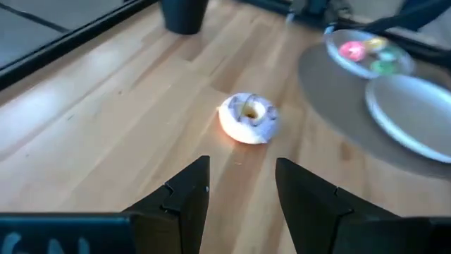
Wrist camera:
Q1. distance from camera to the red-pink donut?
a. 35.4 centimetres
b. 51.1 centimetres
A1. b

Q2. narrower than 10 centimetres, the red-pink donut?
a. Yes
b. No
A2. a

